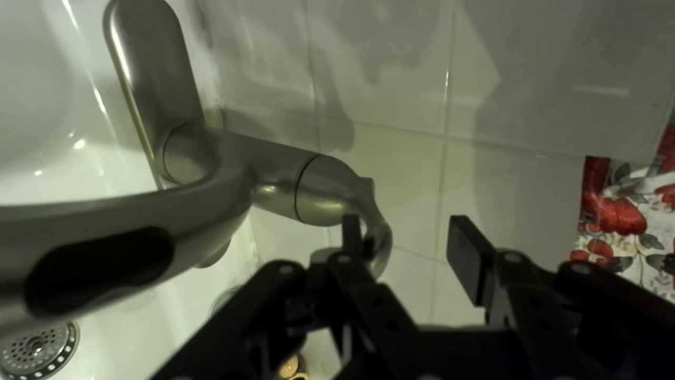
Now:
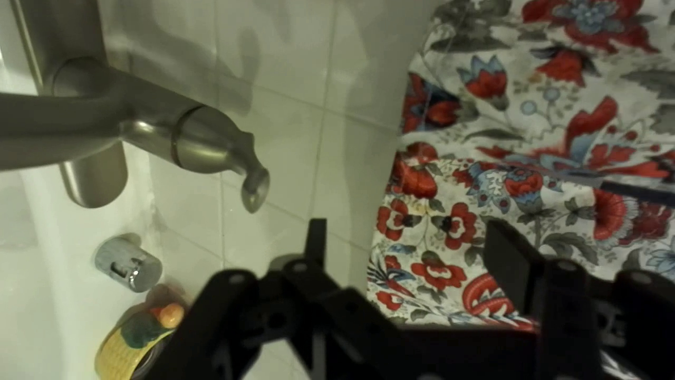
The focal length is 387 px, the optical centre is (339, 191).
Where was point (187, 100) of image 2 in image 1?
[298, 151]
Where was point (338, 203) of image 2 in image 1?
hidden
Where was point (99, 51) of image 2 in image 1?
[198, 114]
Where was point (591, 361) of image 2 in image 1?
on the gripper
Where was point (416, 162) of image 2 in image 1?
[611, 192]
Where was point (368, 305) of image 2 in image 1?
on the gripper
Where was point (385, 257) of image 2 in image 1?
hidden
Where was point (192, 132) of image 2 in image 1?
[310, 184]
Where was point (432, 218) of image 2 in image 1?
[648, 258]
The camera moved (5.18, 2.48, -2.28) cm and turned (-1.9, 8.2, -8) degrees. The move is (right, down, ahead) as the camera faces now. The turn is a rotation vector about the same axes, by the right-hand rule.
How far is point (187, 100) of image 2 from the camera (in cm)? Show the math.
Match in image 1: (298, 151)
Lens distortion: small
With the camera's turn undone = (298, 151) rotated by (1.9, -8.2, 8) degrees = (248, 127)
Parallax in x = 248 - 187 = 61 px
Pixels from centre = 248 - 339 = -91 px
Depth = (focal length · move right - pixels from centre · move ahead) / parallax = (387 · 5.18 - (-91) · (-2.28)) / 61 = (2004.66 - 207.48) / 61 = 1797.18 / 61 = 29.5 cm
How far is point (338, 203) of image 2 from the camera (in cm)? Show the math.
Match in image 1: hidden, so can't triangulate
Depth by eye ≈ 32.9 cm
